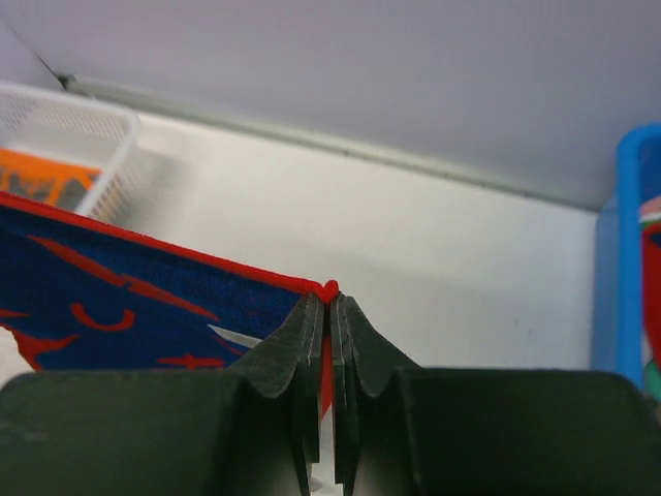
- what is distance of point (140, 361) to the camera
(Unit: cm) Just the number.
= 25.4
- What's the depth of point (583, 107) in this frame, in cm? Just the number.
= 42.3
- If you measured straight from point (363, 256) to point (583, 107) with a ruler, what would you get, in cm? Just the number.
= 29.0
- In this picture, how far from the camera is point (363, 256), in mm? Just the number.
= 515
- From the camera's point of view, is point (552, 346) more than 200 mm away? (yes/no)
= yes
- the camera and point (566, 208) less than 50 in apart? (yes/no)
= yes
